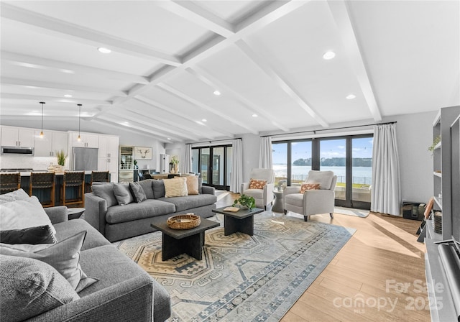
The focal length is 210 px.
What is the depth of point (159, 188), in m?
4.129
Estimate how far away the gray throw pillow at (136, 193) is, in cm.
361.5
